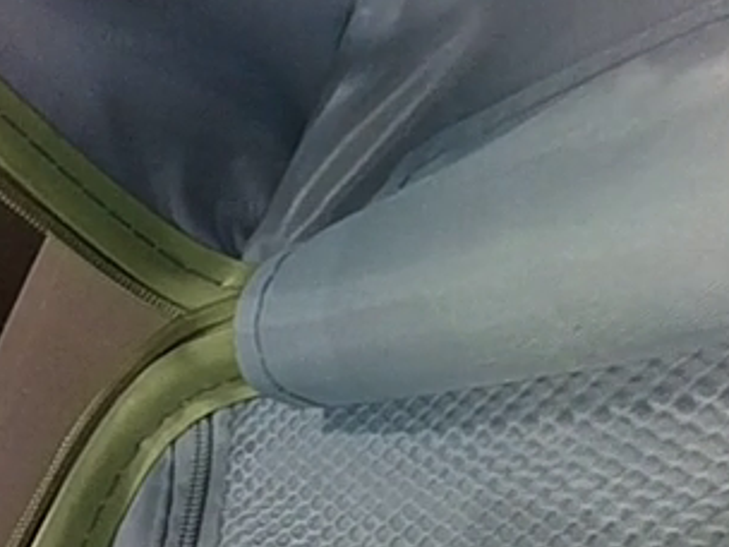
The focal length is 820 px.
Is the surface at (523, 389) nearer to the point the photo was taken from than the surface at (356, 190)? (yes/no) Yes
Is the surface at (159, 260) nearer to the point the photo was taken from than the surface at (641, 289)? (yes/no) No
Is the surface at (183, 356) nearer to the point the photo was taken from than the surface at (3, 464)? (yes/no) Yes
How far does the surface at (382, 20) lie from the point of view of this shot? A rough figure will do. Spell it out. Two hundred forty-two millimetres
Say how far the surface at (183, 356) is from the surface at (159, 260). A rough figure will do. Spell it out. Forty-five millimetres
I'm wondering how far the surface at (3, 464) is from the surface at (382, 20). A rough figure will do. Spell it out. One hundred seventy-five millimetres
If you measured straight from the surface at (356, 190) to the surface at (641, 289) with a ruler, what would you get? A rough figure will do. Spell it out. One hundred seventeen millimetres
